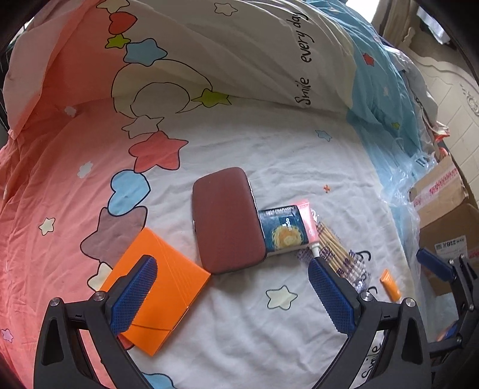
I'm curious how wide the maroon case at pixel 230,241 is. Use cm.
6.3
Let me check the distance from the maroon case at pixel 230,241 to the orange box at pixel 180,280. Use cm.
5.7
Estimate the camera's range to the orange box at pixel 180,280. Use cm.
14.5
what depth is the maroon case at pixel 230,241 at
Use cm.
16.4
